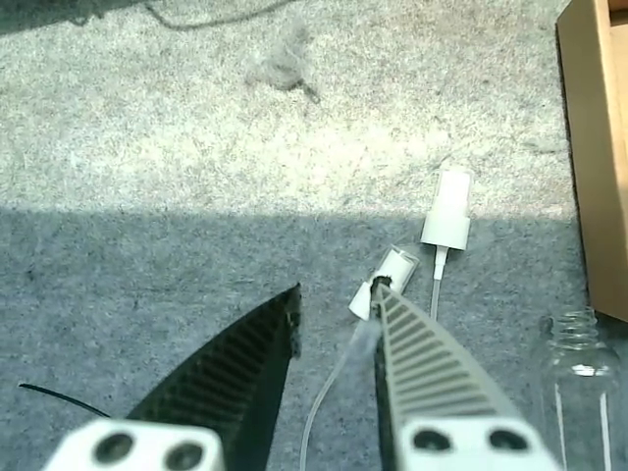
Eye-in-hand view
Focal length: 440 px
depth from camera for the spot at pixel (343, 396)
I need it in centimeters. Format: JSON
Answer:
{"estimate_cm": 24.9}
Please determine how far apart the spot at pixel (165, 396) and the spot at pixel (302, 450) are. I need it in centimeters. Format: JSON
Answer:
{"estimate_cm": 18.9}
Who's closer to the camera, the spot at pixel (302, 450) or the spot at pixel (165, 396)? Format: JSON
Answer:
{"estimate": "spot at pixel (165, 396)"}
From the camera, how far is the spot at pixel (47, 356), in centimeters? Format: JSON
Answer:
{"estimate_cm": 27.1}
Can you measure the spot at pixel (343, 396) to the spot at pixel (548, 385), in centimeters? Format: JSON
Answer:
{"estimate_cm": 10.8}
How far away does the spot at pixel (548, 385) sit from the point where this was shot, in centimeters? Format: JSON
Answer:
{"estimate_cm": 23.5}
